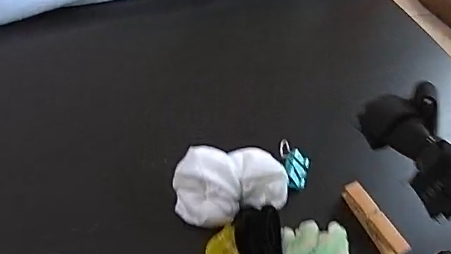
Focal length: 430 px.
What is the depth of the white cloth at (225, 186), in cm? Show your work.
True span ≈ 7.0 cm
Edges: (173, 186), (287, 186)
Span in pixels = 287 - 173 = 114 px
Depth = focal length · true span / span in pixels = 430 · 7.0 / 114 = 26.4 cm
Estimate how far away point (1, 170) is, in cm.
26.4
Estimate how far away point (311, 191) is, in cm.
29.4
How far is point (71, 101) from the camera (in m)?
0.313
